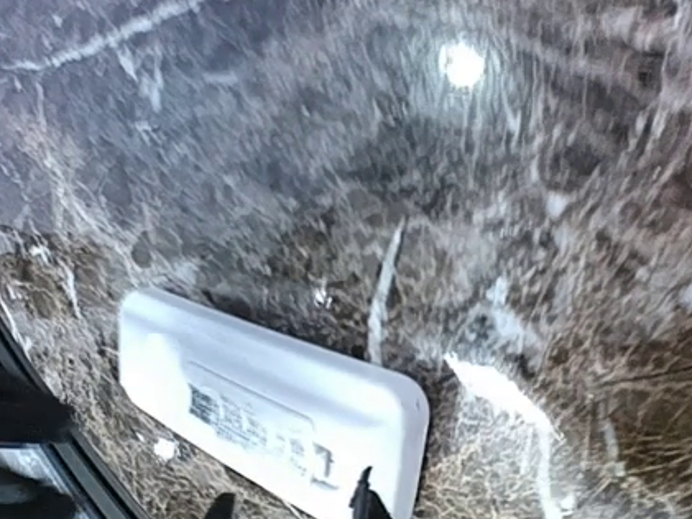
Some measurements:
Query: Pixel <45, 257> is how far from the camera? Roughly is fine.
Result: 29cm
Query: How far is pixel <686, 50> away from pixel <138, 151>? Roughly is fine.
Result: 20cm
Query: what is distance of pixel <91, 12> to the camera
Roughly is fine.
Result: 24cm
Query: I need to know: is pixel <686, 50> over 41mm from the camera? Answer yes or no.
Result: Yes
